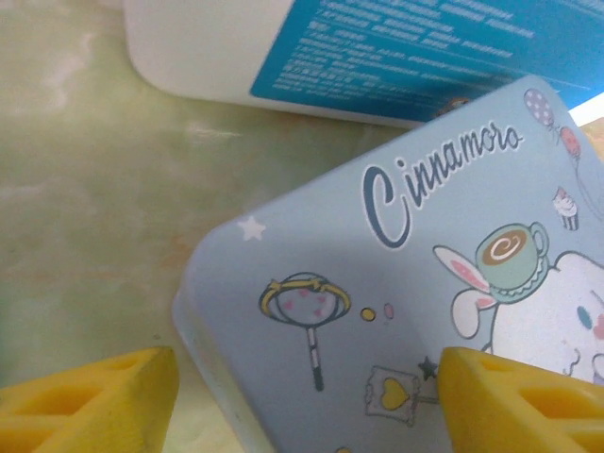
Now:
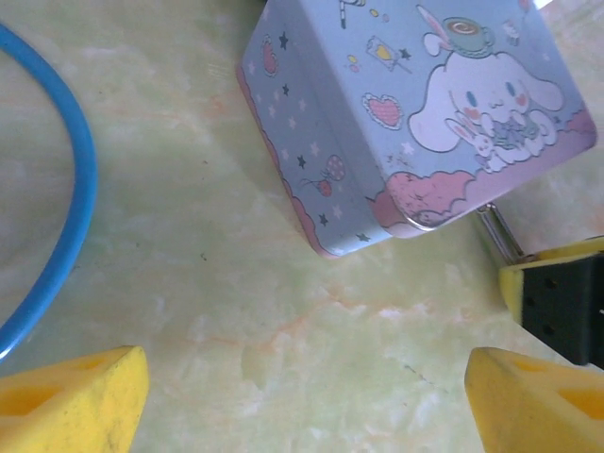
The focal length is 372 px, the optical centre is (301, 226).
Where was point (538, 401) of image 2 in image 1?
on the gripper
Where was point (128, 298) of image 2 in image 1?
out of view
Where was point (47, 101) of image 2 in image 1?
out of view
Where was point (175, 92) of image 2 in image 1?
[121, 238]
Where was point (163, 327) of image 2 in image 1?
out of view
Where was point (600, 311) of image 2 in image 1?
out of view
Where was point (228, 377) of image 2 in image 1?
out of view
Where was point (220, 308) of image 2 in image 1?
out of view
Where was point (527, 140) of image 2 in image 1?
out of view
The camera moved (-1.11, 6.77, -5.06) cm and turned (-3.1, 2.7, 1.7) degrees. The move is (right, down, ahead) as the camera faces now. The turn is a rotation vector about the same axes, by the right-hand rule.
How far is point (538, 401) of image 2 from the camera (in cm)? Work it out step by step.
Same point in image 1: it moves with the camera, so can't triangulate
Estimated depth ≈ 6.6 cm
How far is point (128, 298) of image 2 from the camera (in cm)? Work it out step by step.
Same point in image 1: out of view, so can't triangulate
Estimated depth ≈ 15.6 cm
